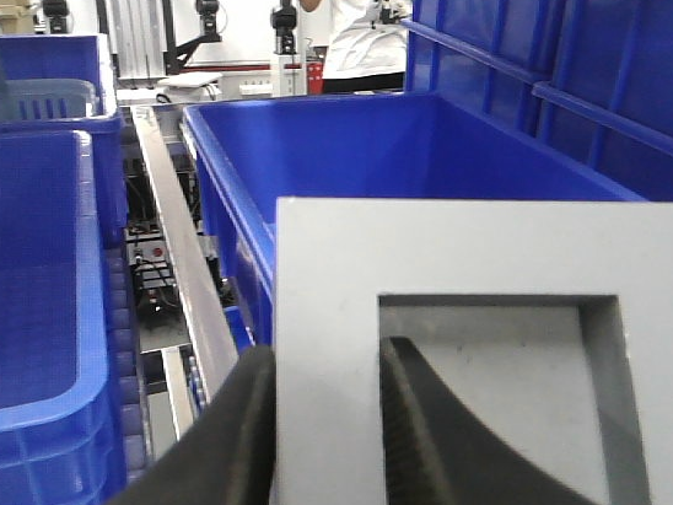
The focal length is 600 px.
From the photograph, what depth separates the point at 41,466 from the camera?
11.91 inches

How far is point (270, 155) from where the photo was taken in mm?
747

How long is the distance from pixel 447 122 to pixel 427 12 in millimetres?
475

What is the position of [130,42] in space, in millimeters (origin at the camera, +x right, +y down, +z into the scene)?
(-779, -795, 2252)

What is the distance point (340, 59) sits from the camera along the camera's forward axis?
2.412 metres

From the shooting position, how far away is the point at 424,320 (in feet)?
0.416

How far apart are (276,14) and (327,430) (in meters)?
2.217

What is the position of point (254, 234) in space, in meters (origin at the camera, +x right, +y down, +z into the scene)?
(-0.061, -0.014, 0.445)

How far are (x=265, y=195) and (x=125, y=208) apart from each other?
0.176 m

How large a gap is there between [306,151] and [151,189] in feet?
0.754

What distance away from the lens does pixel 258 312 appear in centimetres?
51.6

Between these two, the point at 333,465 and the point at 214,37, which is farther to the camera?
the point at 214,37

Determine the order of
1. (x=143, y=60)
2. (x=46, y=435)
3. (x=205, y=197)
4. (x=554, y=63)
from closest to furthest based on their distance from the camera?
(x=46, y=435) → (x=205, y=197) → (x=554, y=63) → (x=143, y=60)

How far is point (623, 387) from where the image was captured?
0.123 meters

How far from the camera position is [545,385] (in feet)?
0.419

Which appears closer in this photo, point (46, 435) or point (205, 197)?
point (46, 435)

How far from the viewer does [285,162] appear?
0.761m

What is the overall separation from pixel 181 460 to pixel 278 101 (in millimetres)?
684

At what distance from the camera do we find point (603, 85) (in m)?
0.766

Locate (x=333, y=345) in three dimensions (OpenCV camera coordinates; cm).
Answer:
(-0.1, 1.8, 11.5)

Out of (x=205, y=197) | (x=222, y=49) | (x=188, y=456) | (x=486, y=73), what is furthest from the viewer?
(x=222, y=49)

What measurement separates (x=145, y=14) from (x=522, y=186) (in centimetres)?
200.4
